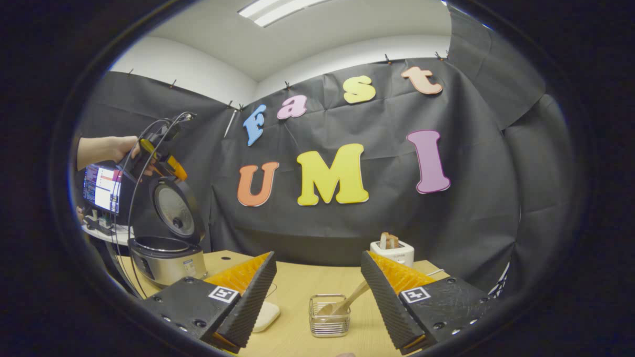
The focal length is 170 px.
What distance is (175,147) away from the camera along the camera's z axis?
91.2 cm

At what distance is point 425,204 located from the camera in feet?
1.949

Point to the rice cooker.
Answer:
[167, 252]

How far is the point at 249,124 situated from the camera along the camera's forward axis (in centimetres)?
131.6

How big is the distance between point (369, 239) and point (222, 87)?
2502 mm

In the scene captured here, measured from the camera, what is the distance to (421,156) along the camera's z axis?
0.636 m

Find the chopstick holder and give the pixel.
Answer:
(329, 316)

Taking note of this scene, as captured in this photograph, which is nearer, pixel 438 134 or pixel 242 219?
pixel 438 134

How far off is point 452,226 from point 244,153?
1.365 m

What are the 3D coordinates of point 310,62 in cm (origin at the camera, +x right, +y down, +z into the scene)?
(-9.5, -189.6, 195.0)

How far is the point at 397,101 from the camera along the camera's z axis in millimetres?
762

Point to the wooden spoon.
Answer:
(345, 304)

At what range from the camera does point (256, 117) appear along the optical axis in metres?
1.295

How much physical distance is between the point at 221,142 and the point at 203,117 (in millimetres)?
328

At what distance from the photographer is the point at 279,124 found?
1124 millimetres

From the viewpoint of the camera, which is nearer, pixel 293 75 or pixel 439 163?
pixel 439 163

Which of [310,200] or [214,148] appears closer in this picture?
[310,200]

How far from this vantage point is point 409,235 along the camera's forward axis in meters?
0.603

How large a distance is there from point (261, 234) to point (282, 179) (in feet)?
1.244

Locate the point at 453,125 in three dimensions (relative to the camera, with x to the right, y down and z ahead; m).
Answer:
(0.638, -0.299, 0.589)
